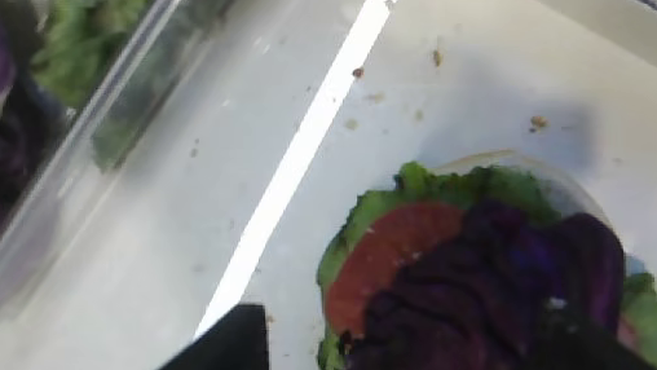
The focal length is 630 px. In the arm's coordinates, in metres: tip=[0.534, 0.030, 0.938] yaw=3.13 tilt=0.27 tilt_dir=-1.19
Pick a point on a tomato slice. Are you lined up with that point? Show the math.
Tomato slice: at (389, 256)
Where the gripper would land: (419, 279)
Offset right in the image ≈ -0.010 m
Offset up in the image ≈ 0.003 m
Image right, in the arm's axes = (cos(yaw), sin(yaw)) = (cos(3.13), sin(3.13)) = (-1.000, 0.012)
Image up, in the arm's axes = (-sin(yaw), cos(yaw)) = (-0.012, -1.000)
Move = offset right × image right + offset up × image up = -0.010 × (-1.000, 0.012) + 0.003 × (-0.012, -1.000) = (0.010, -0.003) m
Target = tip + move = (0.534, 0.030) + (0.010, -0.003) = (0.544, 0.027) m
Distance to move = √(0.010² + (-0.003)²) = 0.010 m
Lined up (within 0.02 m)? 0.010 < 0.02, so yes
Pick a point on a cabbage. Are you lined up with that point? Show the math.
Cabbage: at (488, 360)
Where the gripper would land: (419, 279)
Offset right in the image ≈ 0.018 m
Offset up in the image ≈ -0.016 m
Image right, in the arm's axes = (cos(yaw), sin(yaw)) = (cos(3.13), sin(3.13)) = (-1.000, 0.012)
Image up, in the arm's axes = (-sin(yaw), cos(yaw)) = (-0.012, -1.000)
Move = offset right × image right + offset up × image up = 0.018 × (-1.000, 0.012) + (-0.016) × (-0.012, -1.000) = (-0.018, 0.016) m
Target = tip + move = (0.534, 0.030) + (-0.018, 0.016) = (0.516, 0.046) m
Distance to move = √((-0.018)² + 0.016²) = 0.024 m
Lined up (within 0.02 m)? 0.024 ≥ 0.02, so no
